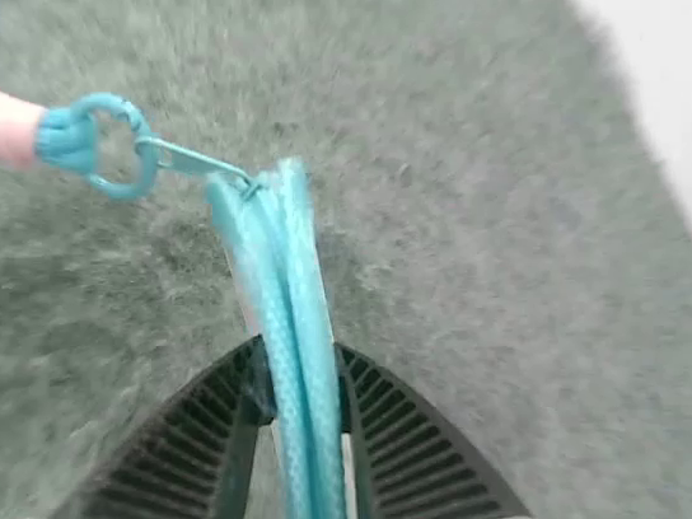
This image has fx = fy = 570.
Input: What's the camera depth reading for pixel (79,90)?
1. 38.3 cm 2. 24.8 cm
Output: 2
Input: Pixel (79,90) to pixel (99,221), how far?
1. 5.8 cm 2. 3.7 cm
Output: 1
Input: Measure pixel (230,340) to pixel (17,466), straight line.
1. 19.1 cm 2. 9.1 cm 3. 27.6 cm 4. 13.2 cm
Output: 2
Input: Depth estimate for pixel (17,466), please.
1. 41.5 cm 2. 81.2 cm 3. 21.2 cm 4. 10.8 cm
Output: 3
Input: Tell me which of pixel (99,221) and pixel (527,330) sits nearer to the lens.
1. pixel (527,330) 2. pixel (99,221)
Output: 2
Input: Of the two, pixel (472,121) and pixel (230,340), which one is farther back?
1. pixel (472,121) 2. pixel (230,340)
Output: 1
